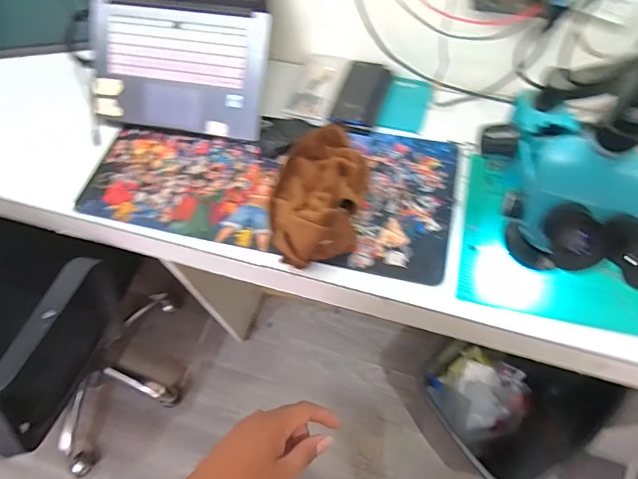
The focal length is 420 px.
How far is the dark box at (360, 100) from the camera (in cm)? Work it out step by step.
Edge pixels: (373, 62), (348, 127)
True size ≈ 13.9 cm
Size in pixels = √((373 − 348)² + (127 − 62)²) = 70 px
Depth = focal length × true size / size in pixels = 420 × 13.9 / 70 = 83.4 cm
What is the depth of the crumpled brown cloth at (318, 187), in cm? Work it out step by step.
Edge pixels: (334, 123), (302, 268)
True size ≈ 25.6 cm
Size in pixels = √((334 − 302)² + (268 − 123)²) = 148 px
Depth = focal length × true size / size in pixels = 420 × 25.6 / 148 = 72.6 cm
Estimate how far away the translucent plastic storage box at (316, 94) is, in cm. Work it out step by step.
Edge pixels: (332, 56), (304, 120)
True size ≈ 14.4 cm
Size in pixels = √((332 − 304)² + (120 − 56)²) = 70 px
Depth = focal length × true size / size in pixels = 420 × 14.4 / 70 = 86.4 cm
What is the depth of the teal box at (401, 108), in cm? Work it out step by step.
Edge pixels: (414, 79), (396, 129)
True size ≈ 10.6 cm
Size in pixels = √((414 − 396)² + (129 − 79)²) = 53 px
Depth = focal length × true size / size in pixels = 420 × 10.6 / 53 = 84.0 cm
